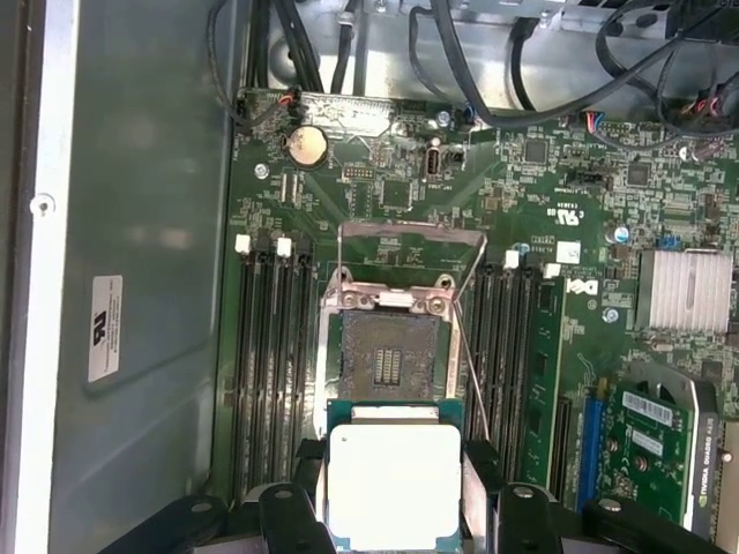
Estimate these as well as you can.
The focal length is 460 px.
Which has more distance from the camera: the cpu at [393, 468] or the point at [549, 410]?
point at [549, 410]
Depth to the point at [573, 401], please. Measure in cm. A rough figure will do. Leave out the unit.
25
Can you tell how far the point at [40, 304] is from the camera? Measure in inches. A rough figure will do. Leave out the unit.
4
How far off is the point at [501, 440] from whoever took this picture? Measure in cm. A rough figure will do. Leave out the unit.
25
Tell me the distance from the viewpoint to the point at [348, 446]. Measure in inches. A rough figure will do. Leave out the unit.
6
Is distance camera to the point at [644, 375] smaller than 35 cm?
yes
